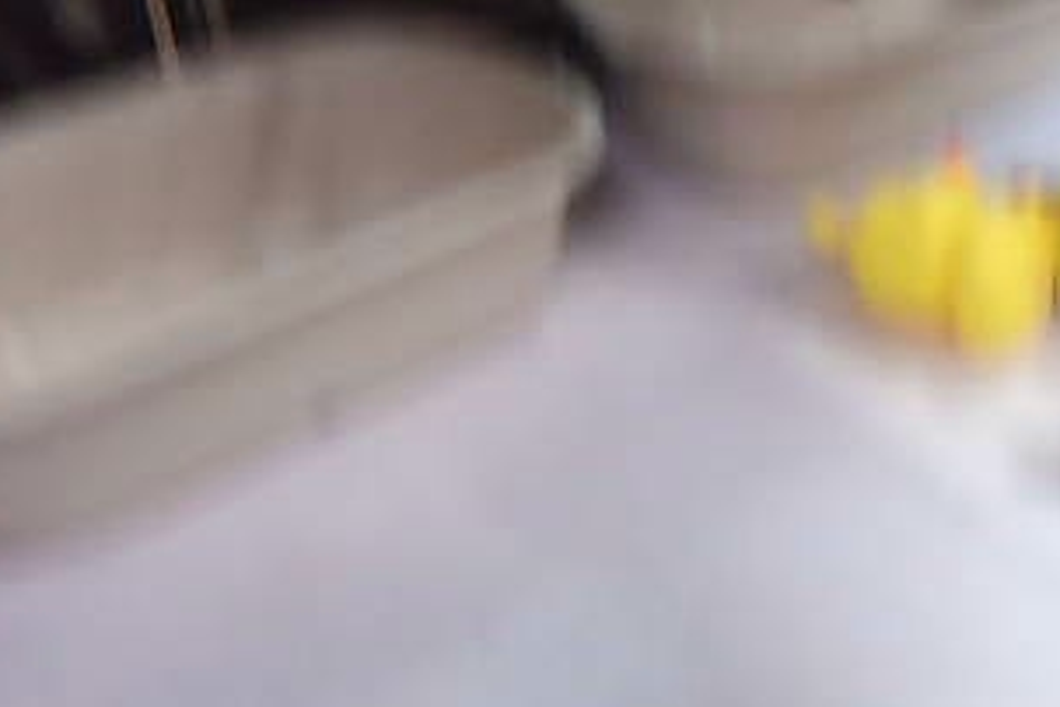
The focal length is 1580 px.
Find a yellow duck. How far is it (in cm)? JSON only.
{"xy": [967, 264], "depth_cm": 36.4}
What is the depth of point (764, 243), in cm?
42.2
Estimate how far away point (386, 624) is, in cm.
30.4
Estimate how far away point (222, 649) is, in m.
0.299
